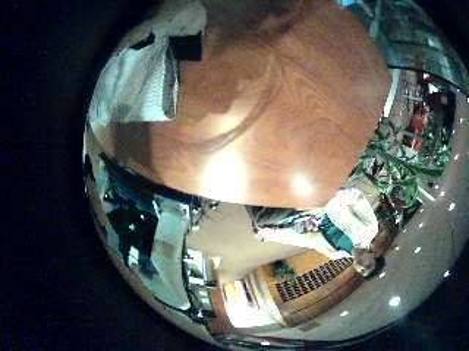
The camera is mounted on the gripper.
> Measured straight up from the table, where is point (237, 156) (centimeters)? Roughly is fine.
Around 0 cm.
